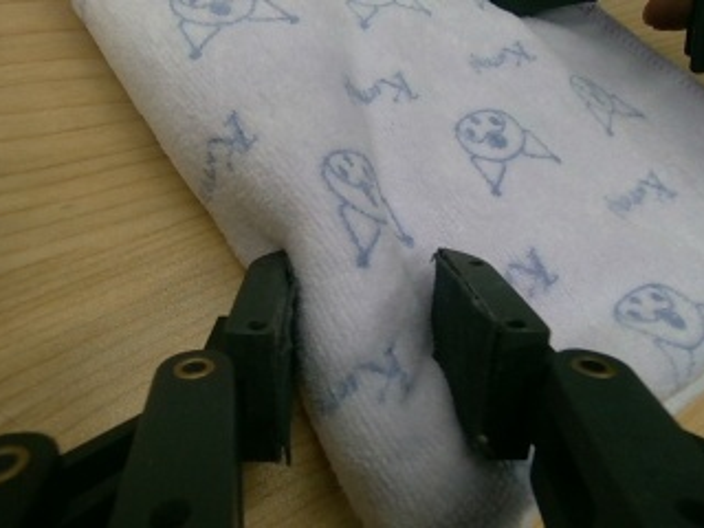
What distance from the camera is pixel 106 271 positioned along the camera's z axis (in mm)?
103

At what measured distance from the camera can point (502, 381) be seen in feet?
0.24

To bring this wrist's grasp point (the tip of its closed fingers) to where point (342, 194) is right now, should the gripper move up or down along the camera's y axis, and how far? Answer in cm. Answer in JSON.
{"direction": "up", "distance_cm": 2.1}

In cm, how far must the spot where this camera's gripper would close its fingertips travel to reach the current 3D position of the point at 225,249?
3.4

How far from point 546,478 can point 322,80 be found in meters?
0.08

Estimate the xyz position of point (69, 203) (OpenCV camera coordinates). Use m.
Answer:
(-0.067, -0.014, 0.108)

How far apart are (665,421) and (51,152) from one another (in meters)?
0.13

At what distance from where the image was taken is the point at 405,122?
4.54 inches

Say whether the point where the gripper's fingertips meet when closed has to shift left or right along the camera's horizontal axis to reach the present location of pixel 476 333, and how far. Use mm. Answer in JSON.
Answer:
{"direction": "right", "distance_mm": 18}

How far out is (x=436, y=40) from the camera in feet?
0.45

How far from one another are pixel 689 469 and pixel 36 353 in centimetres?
10.6

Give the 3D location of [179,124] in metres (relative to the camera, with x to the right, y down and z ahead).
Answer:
(-0.034, -0.028, 0.092)

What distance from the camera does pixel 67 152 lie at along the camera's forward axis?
4.47 inches

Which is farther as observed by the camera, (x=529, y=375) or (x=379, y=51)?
(x=379, y=51)

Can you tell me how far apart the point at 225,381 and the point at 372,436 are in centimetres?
2.8

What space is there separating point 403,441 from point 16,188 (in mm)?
102

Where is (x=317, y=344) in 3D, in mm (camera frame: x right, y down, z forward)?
(-6, 14, 82)

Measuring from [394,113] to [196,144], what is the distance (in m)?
0.05

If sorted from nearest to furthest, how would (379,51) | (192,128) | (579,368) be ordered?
1. (579,368)
2. (192,128)
3. (379,51)

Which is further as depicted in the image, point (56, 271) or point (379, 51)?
point (379, 51)

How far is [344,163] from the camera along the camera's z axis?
94 mm

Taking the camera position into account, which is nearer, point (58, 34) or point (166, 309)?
point (166, 309)

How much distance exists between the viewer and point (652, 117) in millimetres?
163

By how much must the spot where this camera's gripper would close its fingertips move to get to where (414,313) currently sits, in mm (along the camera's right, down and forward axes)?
(11, 2, -22)

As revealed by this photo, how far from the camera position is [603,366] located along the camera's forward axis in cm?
7.0

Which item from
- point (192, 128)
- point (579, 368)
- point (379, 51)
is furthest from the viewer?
point (379, 51)

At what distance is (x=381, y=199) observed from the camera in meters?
0.10
